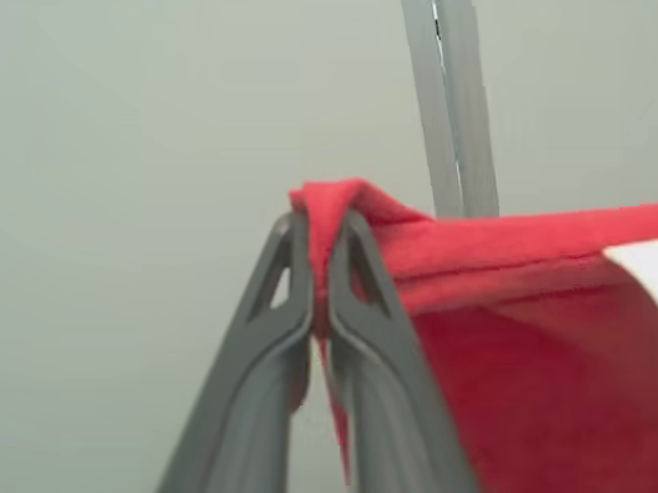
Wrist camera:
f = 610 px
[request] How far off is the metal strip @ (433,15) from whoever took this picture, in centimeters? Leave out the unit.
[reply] 61
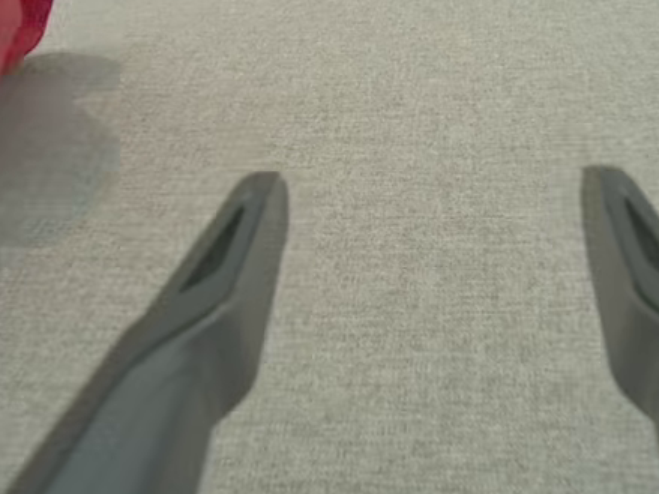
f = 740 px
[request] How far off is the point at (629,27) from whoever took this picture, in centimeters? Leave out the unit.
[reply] 29
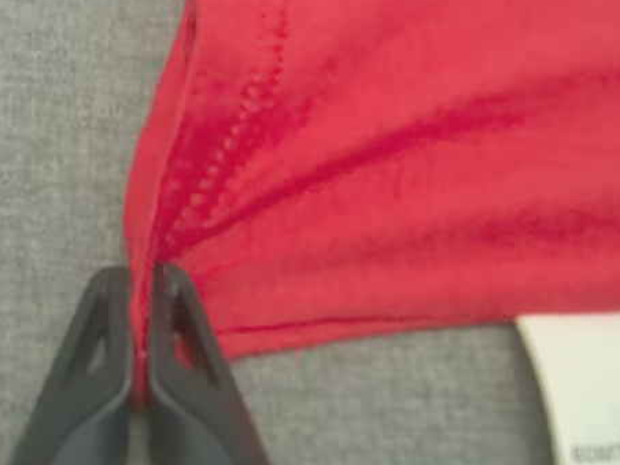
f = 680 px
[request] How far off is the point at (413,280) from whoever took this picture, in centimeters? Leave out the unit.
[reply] 11
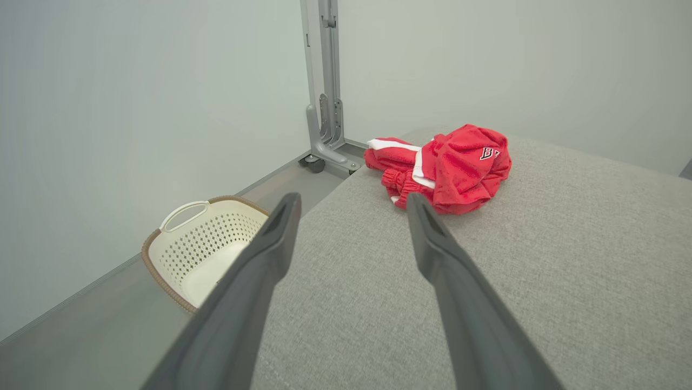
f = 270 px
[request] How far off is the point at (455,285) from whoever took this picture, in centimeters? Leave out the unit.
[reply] 7
